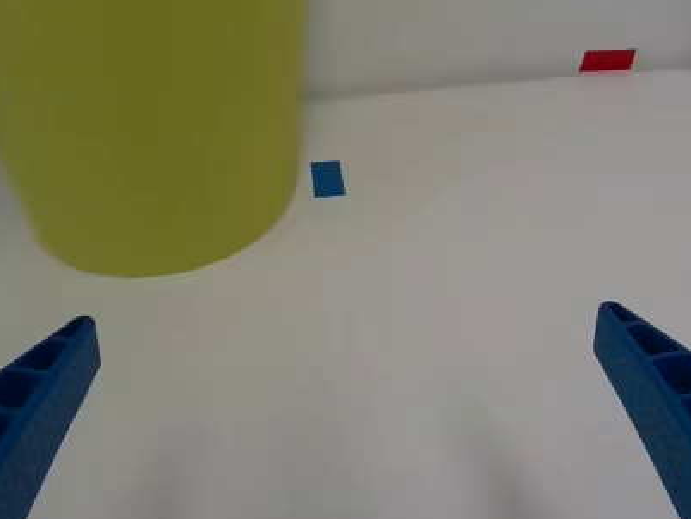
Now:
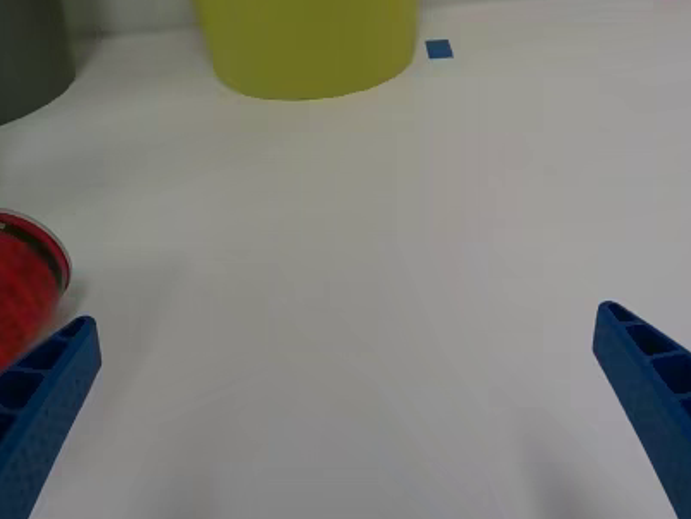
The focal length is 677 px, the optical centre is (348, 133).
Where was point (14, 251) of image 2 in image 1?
out of view
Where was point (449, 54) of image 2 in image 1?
[340, 187]
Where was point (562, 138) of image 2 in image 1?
[483, 358]
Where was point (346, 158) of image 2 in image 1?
[191, 401]
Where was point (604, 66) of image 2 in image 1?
[529, 213]
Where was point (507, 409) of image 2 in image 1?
out of view
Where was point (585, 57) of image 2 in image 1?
[506, 196]
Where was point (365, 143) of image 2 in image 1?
[220, 366]
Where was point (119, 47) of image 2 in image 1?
out of view
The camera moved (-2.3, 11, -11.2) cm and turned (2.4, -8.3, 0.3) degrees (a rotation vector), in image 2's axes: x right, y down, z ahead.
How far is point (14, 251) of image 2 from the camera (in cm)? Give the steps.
Match in image 1: out of view, so can't triangulate
Depth ≈ 26.5 cm
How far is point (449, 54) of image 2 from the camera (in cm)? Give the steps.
Match in image 1: (340, 187)
Lens distortion: small
With the camera's turn undone = (340, 187) rotated by (-2.4, 8.3, -0.3) degrees = (439, 216)
Shift in y = 216 − 54 = 162 px
Pixels from centre = 216 − 133 = 83 px
Depth = (focal length × move down − pixels from centre × move ahead) ÷ shift = (677 × 11 − 83 × (-11.2)) ÷ 162 = (7447 − (-929.6)) ÷ 162 = 8376.6 ÷ 162 = 51.7 cm
